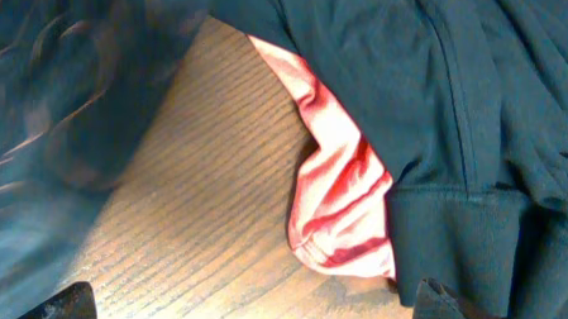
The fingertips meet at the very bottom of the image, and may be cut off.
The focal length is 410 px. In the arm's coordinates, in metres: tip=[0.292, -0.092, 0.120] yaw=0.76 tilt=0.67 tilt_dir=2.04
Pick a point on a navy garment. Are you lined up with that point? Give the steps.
Navy garment: at (490, 76)
Spot straight below the gripper: (198, 276)
Error right in the image ≈ 0.151 m
Error up in the image ≈ 0.110 m
Image right, in the arm's axes = (cos(yaw), sin(yaw)) = (cos(0.76), sin(0.76)) = (0.725, 0.689)
Image up, in the arm's axes = (-sin(yaw), cos(yaw)) = (-0.689, 0.725)
Move = error right × image right + error up × image up = 0.151 × (0.725, 0.689) + 0.110 × (-0.689, 0.725) = (0.034, 0.184) m
New position = tip + move = (0.292, -0.092) + (0.034, 0.184) = (0.326, 0.092) m
Distance to move = √(0.034² + 0.184²) = 0.187 m
Lined up (within 0.02 m)? 0.187 ≥ 0.02, so no
